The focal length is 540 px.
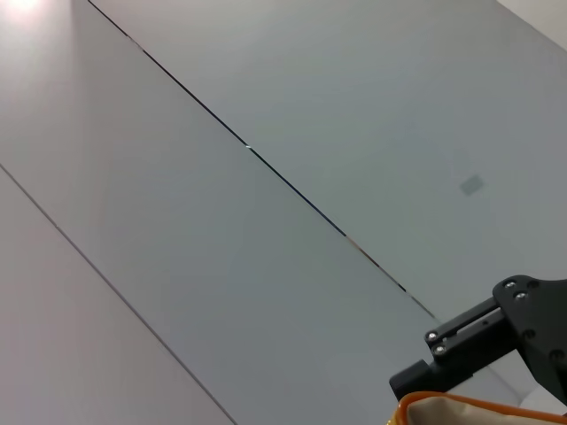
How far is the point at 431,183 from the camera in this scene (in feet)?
2.43

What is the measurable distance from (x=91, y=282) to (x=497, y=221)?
51.5 cm

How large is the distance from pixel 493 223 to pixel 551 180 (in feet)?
0.29

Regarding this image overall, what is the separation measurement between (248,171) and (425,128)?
0.25 metres

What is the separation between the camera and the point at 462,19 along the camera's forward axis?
71.7cm

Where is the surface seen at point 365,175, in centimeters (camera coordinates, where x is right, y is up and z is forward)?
(12.5, 5.6, 76.6)

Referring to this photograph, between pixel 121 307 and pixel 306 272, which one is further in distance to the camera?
pixel 306 272

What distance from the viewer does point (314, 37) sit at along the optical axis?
0.78 meters

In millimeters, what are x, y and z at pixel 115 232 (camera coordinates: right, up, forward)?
(-191, -21, 638)

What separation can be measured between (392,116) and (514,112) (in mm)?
153

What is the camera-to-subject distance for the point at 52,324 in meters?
0.54

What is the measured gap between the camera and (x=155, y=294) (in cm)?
60.5

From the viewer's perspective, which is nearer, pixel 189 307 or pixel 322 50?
pixel 189 307

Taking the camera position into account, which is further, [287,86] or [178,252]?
[287,86]

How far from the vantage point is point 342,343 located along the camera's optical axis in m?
0.66

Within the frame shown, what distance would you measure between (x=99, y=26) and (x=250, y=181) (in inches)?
13.83

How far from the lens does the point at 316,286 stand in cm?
70.3

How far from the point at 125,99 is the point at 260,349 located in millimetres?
411

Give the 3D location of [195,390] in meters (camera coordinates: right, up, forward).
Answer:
(-0.083, -0.178, 0.551)

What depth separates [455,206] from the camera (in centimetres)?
73.5

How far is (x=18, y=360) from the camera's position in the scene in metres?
0.51
